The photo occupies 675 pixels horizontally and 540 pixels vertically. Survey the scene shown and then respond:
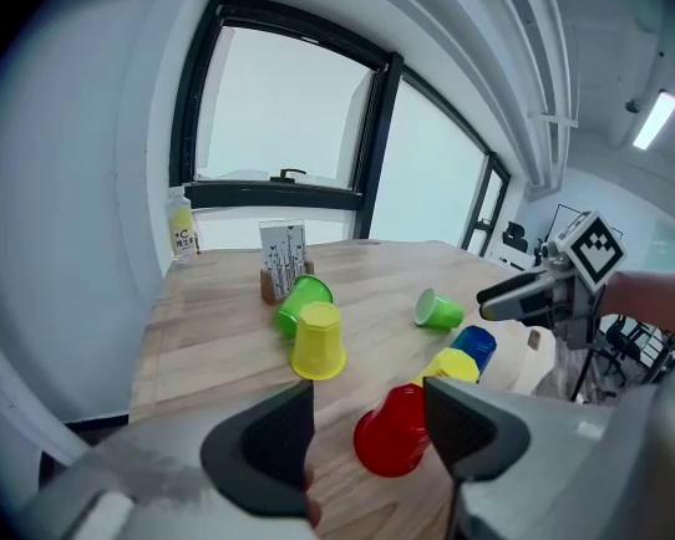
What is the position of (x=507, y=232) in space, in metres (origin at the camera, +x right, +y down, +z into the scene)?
(2.251, -0.563, 1.922)

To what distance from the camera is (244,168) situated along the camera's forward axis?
76.6cm

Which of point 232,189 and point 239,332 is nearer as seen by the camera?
point 239,332

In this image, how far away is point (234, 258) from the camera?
0.508m

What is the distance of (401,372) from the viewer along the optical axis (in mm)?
225

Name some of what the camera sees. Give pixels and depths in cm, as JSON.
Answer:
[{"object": "red cup", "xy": [391, 432], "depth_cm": 10.3}]

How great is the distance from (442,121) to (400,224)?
895mm

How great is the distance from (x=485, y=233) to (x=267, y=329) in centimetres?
312.2

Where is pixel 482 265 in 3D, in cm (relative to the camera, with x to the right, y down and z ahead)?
(71.3, -3.3, 77.2)

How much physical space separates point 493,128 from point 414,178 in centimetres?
93.5

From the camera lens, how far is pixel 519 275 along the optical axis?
0.201 meters

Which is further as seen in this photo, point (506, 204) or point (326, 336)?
point (506, 204)

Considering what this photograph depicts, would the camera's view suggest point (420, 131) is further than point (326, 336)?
Yes

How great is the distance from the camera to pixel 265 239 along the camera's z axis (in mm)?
321

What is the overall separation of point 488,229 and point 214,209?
3.139 m

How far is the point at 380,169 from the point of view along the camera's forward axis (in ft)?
3.155

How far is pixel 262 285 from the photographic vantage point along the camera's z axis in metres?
0.342

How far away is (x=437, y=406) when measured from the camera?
6.4 cm
